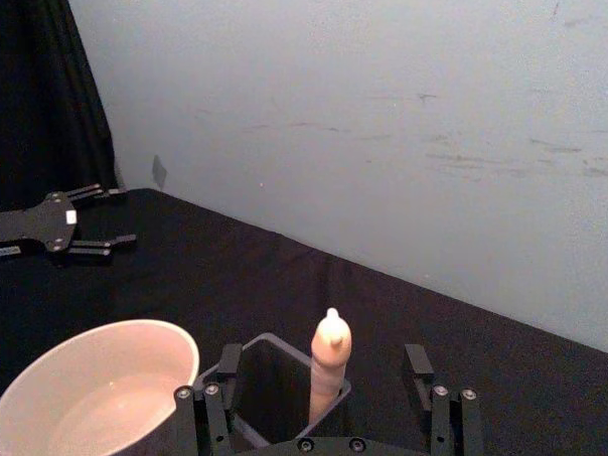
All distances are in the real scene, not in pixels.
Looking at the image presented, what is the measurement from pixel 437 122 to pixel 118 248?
0.34 meters

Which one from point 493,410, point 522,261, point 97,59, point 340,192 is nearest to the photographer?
point 493,410

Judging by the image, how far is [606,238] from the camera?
13.26 inches

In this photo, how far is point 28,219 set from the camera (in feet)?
1.25

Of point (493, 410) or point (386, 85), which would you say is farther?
point (386, 85)

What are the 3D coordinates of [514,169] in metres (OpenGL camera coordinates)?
(0.197, 0.054, -0.368)

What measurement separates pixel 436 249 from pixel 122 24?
2.290ft

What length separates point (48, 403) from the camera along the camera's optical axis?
0.955 ft

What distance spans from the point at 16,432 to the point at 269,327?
0.23m

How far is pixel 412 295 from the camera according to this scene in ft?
1.50

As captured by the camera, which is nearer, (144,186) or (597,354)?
(597,354)

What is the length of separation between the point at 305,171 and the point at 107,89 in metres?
0.59

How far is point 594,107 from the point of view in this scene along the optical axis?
311mm

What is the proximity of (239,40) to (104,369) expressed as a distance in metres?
0.45

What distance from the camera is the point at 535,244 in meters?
0.38

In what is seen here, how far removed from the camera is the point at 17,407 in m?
0.27

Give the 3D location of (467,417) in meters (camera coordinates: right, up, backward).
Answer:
(0.052, -0.060, -0.123)

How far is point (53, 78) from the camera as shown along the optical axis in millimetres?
877

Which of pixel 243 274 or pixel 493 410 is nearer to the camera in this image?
pixel 493 410

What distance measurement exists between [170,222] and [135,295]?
0.750 ft

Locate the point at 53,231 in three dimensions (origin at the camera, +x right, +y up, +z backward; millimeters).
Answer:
(-238, -3, -375)

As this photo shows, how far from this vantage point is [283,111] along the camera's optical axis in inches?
21.37

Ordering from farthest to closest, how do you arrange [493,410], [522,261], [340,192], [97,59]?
[97,59], [340,192], [522,261], [493,410]
